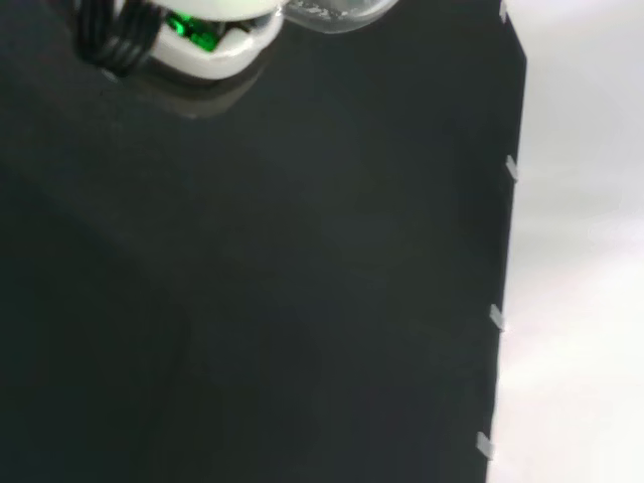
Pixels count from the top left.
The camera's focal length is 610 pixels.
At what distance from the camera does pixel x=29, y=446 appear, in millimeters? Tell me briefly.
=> It's roughly 290 mm from the lens.
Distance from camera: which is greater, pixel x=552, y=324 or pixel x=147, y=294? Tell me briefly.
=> Pixel x=552, y=324 is deeper.
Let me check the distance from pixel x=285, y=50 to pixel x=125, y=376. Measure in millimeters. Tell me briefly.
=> roughly 284 mm
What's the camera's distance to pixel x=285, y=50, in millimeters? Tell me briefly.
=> 491 mm, roughly.
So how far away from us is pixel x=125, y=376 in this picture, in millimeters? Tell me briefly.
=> 337 mm from the camera.
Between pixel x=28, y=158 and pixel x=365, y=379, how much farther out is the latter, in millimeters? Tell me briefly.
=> Pixel x=365, y=379 is farther by 229 mm.
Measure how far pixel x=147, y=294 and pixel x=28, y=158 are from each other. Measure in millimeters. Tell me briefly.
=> Around 97 mm, point to point.
